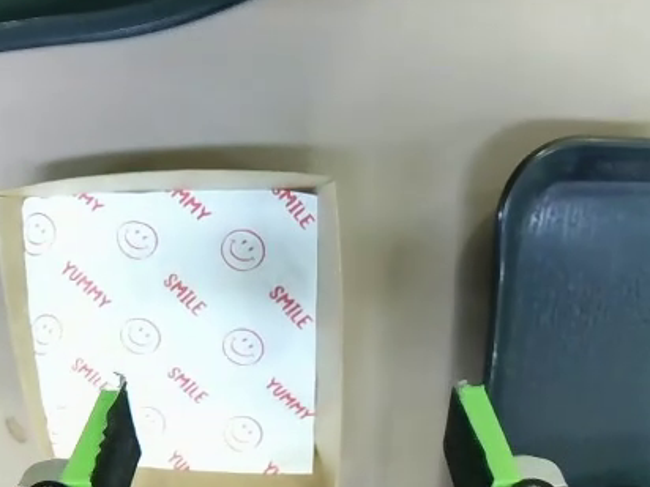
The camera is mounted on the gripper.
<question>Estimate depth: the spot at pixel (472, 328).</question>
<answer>24.2 centimeters</answer>
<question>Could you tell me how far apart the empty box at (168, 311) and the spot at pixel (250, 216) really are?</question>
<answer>5.5 centimeters</answer>
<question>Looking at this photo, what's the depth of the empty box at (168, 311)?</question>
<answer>23.4 centimeters</answer>
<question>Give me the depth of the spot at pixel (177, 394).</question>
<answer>24.4 centimeters</answer>
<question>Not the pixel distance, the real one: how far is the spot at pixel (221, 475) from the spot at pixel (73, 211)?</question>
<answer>13.8 centimeters</answer>
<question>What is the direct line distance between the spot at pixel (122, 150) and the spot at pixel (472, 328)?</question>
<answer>16.6 centimeters</answer>
